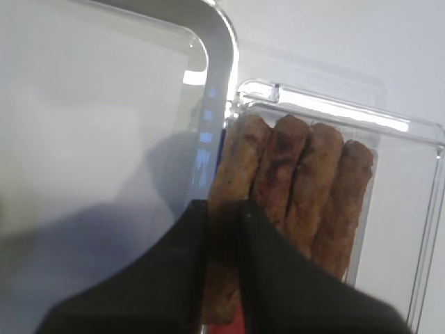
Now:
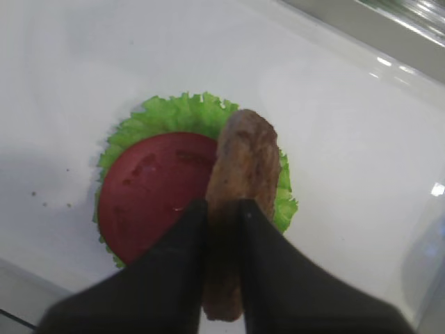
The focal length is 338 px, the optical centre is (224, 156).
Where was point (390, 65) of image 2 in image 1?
out of view
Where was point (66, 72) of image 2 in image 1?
out of view
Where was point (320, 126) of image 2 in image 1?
out of view
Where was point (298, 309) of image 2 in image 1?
on the gripper
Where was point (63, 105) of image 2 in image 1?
out of view
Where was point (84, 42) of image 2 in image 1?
out of view
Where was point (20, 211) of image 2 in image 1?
out of view
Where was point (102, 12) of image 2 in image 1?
out of view
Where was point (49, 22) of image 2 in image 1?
out of view
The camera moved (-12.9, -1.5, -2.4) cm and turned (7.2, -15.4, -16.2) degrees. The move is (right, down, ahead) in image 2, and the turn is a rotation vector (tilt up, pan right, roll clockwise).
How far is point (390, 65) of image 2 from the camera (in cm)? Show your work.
Match in image 1: out of view, so can't triangulate
Depth ~ 22.3 cm
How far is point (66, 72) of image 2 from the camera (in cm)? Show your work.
Match in image 1: out of view, so can't triangulate
Depth ~ 21.3 cm
